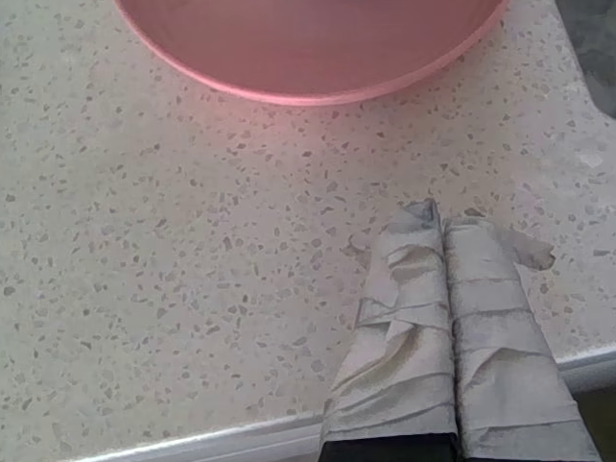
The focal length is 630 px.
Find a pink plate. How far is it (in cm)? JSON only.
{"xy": [293, 33], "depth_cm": 29.0}
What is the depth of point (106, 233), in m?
0.266
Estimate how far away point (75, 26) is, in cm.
29.7
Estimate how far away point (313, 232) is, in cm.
26.6
